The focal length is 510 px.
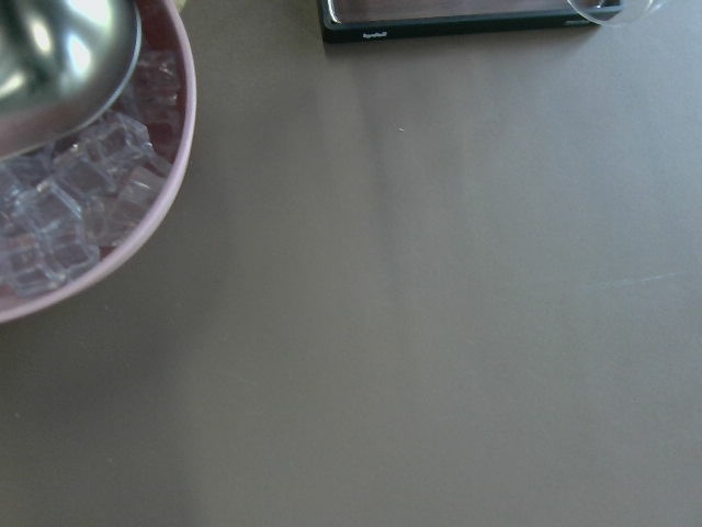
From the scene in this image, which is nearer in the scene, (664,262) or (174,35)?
(174,35)

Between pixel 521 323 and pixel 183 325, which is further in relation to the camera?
pixel 521 323

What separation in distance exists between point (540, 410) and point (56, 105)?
0.32 m

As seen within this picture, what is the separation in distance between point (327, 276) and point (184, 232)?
0.299ft

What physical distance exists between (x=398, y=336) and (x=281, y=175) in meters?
0.13

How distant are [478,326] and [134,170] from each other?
0.22 m

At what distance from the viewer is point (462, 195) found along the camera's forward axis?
0.34m

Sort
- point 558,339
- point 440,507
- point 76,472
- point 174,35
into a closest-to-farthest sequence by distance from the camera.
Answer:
point 174,35 → point 76,472 → point 440,507 → point 558,339

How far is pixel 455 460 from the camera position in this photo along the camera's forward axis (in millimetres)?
318

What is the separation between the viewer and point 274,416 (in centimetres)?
30.6

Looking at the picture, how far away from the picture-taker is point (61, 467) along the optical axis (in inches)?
11.29

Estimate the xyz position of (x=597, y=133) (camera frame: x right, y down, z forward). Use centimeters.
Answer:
(17.2, -9.0, 35.6)

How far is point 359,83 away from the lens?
1.101ft

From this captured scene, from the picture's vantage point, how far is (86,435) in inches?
11.44

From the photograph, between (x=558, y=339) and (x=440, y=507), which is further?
(x=558, y=339)

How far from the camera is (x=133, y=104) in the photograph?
0.829ft

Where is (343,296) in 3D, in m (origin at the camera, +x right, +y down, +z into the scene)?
(-0.005, 0.022, 0.319)

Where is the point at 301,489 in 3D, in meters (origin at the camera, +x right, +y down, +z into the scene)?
(-0.031, 0.136, 0.304)

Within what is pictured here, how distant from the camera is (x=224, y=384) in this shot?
11.96 inches

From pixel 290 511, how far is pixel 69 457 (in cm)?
13.0

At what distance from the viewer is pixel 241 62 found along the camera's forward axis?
12.85 inches

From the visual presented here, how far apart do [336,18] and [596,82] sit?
0.621ft

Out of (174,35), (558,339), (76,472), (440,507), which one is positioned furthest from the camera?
(558,339)
